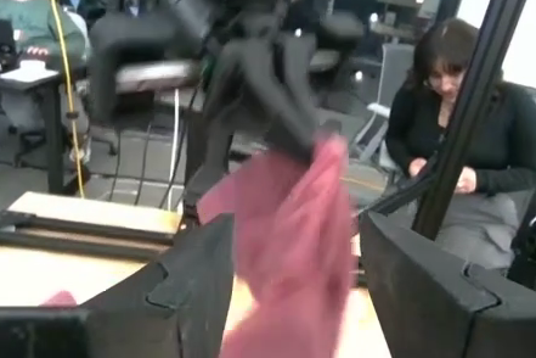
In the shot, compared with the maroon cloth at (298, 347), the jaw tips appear higher.
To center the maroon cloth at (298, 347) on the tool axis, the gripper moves 0.4 cm right and 7.7 cm down.
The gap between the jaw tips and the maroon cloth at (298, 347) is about 8.5 cm.
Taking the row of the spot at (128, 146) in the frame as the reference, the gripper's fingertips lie below it.
